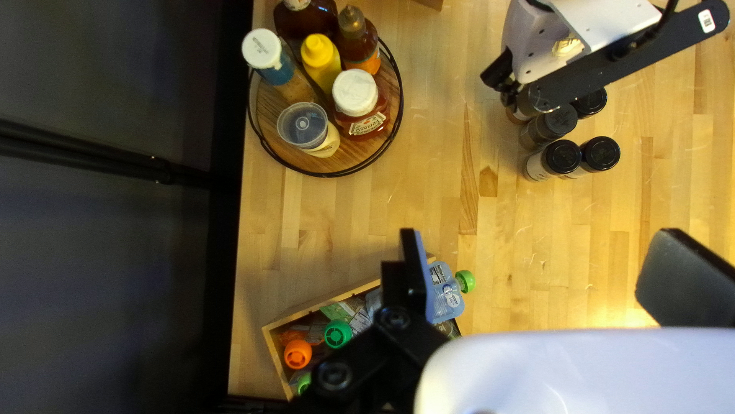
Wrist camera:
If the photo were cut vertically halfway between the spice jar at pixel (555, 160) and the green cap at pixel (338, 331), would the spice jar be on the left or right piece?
Right.
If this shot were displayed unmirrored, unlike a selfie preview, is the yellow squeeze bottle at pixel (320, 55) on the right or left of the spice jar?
Left.
